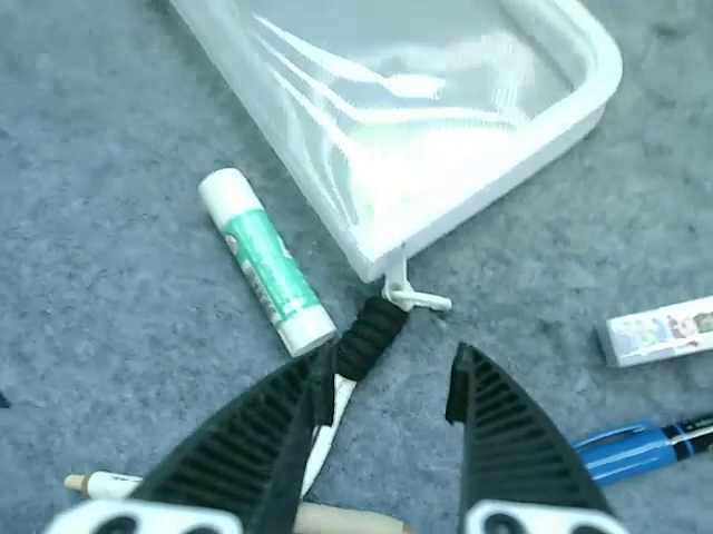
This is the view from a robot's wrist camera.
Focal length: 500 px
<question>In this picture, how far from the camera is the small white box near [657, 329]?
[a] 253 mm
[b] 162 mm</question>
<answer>b</answer>
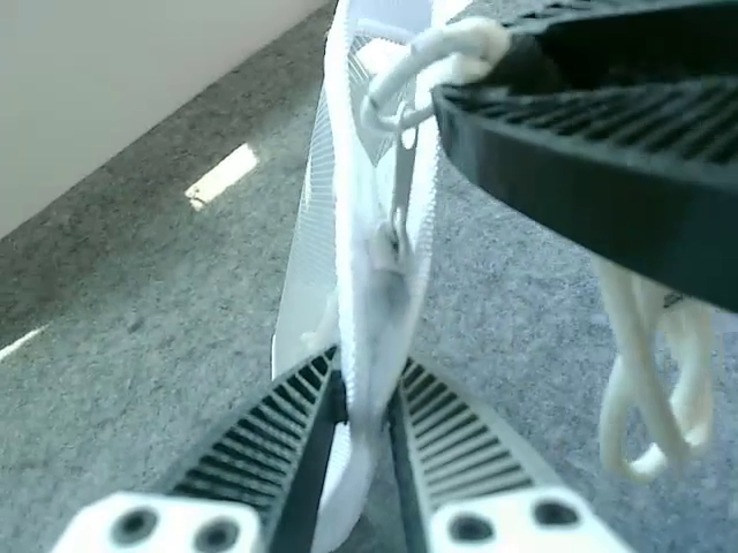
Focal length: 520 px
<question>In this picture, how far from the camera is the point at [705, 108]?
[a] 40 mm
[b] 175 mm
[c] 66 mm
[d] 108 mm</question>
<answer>c</answer>
